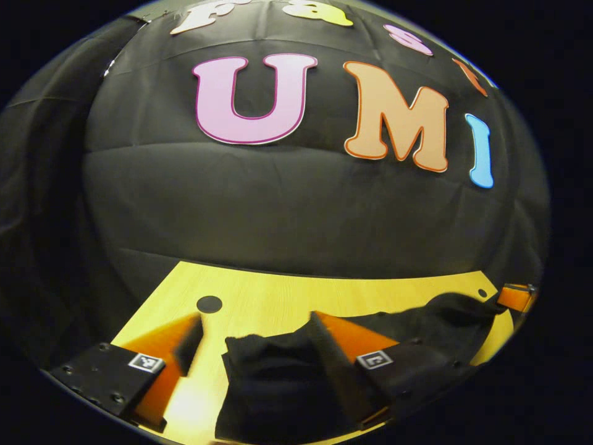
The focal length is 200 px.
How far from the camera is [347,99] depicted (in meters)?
0.355

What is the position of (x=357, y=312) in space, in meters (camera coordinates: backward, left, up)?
(-0.353, -0.136, -0.206)

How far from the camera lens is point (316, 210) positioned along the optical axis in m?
0.447

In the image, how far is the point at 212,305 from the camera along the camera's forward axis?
0.315 m

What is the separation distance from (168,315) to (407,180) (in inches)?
24.41

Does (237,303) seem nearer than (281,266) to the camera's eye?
Yes

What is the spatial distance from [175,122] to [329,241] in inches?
20.27

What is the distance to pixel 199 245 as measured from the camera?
0.462 meters

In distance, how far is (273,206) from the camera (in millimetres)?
438

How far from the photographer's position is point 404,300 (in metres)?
0.393

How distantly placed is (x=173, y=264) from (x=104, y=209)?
31.8 cm

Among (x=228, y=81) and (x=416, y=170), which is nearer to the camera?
(x=228, y=81)

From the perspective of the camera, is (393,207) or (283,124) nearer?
(283,124)

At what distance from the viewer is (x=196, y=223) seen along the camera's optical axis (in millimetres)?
438

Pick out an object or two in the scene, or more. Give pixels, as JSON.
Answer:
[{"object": "black garment", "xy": [282, 383]}]

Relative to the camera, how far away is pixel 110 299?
0.421 meters

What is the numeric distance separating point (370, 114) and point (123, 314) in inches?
43.94

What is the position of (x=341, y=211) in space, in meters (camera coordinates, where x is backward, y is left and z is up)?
(-0.451, -0.108, 0.030)
